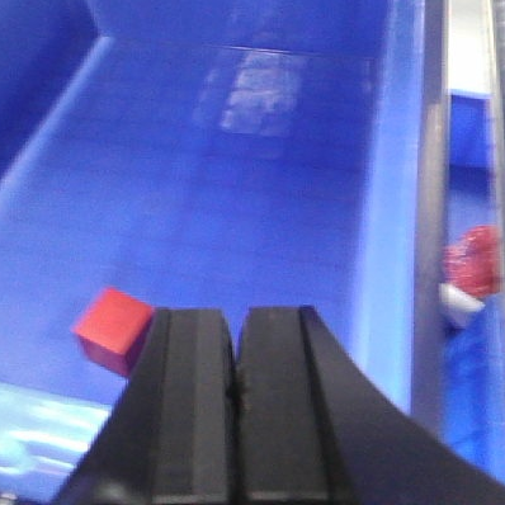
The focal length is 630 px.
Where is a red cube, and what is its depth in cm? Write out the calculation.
Location: (112, 327)
Opposite edges: (96, 362), (128, 296)
Size in pixels = √((128 - 96)² + (362 - 296)²) = 73 px
Real size ≈ 4.4 cm
Distance from the camera = focal length · real size / size in pixels = 630 · 4.4 / 73 = 38.0 cm
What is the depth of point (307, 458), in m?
0.078
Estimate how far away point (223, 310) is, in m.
0.423
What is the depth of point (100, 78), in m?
0.612
